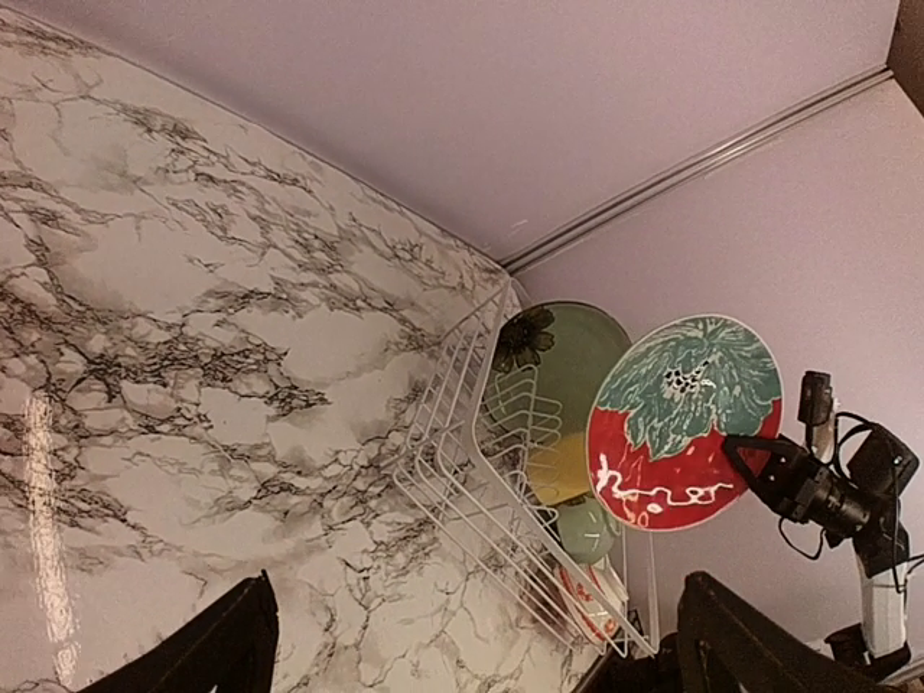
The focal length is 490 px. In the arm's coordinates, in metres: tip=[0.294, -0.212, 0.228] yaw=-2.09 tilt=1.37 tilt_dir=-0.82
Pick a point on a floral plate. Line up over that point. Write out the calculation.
Floral plate: pixel (698, 381)
Where the gripper would land: (133, 633)
Gap right in the image ≈ 0.294 m
Gap up in the image ≈ 0.247 m
Image right, in the arm's axes = (cos(yaw), sin(yaw)) = (cos(-2.09), sin(-2.09)) = (-0.496, -0.868)
Image up, in the arm's axes = (-sin(yaw), cos(yaw)) = (0.868, -0.496)
Move = gap right × image right + gap up × image up = 0.294 × (-0.496, -0.868) + 0.247 × (0.868, -0.496) = (0.069, -0.378) m
Goal = tip + move = (0.294, -0.212) + (0.069, -0.378) = (0.363, -0.590) m
Distance to move = √(0.069² + (-0.378)²) = 0.384 m
Lined up already (within 0.02 m)? 0.384 ≥ 0.02, so no
